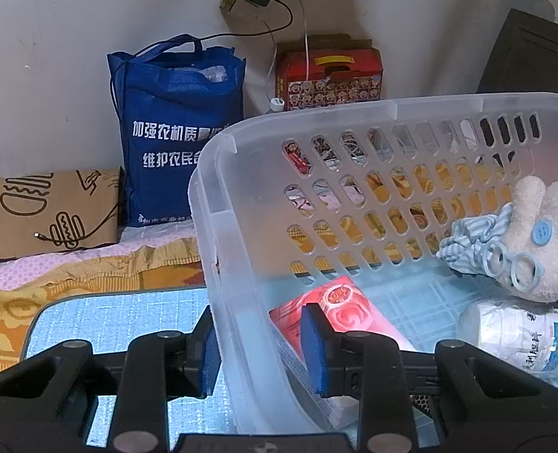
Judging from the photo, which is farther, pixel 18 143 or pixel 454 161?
pixel 18 143

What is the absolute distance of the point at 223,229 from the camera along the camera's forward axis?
0.538 feet

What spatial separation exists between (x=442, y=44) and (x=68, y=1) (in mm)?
961

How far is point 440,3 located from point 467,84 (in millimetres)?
290

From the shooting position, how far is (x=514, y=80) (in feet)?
3.461

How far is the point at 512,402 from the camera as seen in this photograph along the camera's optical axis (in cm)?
6.7

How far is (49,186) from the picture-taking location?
83.9cm

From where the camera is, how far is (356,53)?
98.0 cm

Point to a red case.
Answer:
[328, 80]

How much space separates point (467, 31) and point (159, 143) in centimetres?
92.9

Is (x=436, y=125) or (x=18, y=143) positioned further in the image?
(x=18, y=143)

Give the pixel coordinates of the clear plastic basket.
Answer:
[227,224]

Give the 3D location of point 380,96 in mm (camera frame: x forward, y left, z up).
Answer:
(1118, -281, 352)

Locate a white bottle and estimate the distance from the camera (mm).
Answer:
[521,337], 197 mm

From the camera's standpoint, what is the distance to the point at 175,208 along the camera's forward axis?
2.825 ft

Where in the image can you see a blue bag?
(175, 138)

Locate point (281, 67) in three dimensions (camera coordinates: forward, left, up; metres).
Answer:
(0.937, -0.007, 0.362)

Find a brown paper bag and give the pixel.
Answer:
(52, 213)

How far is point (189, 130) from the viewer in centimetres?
78.3

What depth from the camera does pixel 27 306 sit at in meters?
0.613

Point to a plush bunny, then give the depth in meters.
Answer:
(532,236), 0.215 meters

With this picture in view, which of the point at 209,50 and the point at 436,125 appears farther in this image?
the point at 209,50

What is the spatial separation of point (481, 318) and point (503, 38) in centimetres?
119.2
